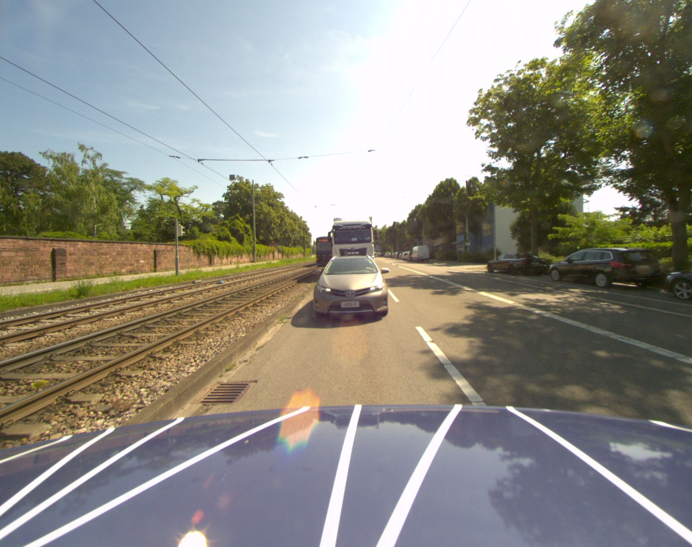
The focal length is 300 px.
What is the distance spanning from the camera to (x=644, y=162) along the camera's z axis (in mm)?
10939

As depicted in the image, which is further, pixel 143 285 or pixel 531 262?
pixel 531 262

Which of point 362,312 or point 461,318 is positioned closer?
point 362,312

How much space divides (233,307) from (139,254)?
14.6m

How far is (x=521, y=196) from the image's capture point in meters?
19.1

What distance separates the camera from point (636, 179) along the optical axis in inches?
449

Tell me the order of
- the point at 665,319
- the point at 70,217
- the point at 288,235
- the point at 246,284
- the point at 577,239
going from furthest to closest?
the point at 288,235 → the point at 70,217 → the point at 577,239 → the point at 246,284 → the point at 665,319

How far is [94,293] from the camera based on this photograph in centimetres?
1078

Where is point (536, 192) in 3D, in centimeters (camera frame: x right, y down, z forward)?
(1258, -533, 1866)

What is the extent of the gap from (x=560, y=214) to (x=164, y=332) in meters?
27.5

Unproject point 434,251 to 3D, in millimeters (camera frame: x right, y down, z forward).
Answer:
(17482, -4302, 56667)

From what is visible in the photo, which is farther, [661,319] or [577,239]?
[577,239]

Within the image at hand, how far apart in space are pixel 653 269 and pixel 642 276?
0.38 m

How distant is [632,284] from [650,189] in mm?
4220

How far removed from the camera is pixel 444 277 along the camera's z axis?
1717cm

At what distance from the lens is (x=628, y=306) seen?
8406mm

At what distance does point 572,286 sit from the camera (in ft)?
43.0

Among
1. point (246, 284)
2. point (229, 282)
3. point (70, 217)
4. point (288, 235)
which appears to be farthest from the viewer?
point (288, 235)

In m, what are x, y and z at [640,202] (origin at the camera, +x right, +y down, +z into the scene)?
(29.54, -7.04, 27.90)

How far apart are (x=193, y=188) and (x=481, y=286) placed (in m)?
50.3

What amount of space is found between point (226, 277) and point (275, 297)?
9596mm

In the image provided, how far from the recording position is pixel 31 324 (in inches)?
293

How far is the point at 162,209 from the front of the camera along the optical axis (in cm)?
4663
